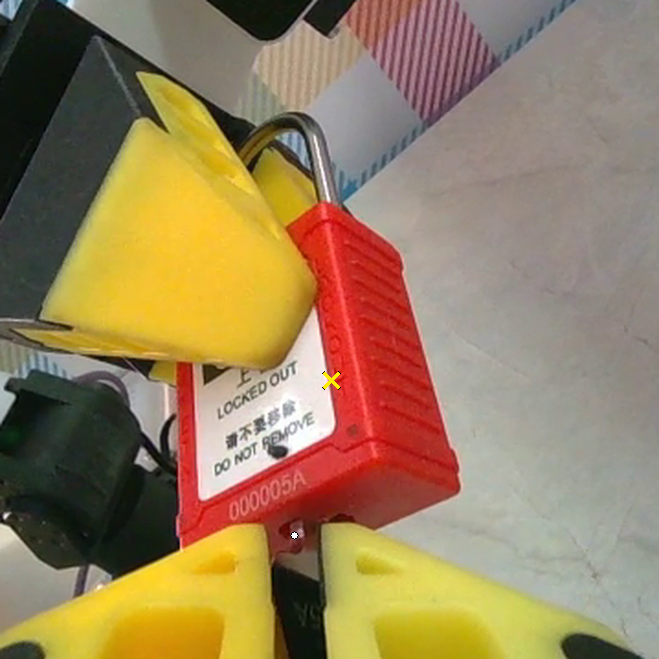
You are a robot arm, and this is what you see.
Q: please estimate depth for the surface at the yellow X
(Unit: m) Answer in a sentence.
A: The surface at the yellow X lies at roughly 0.097 m from the camera.
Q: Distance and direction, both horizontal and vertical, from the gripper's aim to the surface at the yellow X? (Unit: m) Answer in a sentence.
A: To aim the arm at the surface at the yellow X, jog it 0.004 m to the right and 0.019 m up.
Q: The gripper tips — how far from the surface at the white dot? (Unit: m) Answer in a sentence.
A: Distance from the claw tips to the surface at the white dot is estimated at 0.005 m.
